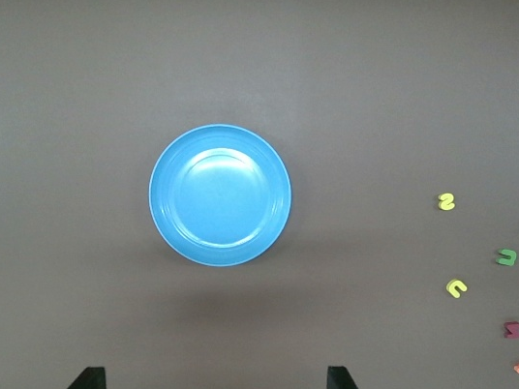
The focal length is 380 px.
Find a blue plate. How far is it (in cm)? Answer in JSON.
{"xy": [220, 182], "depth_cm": 53.4}
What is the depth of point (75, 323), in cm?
57.3
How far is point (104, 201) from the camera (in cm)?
54.3
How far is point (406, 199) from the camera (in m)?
0.546
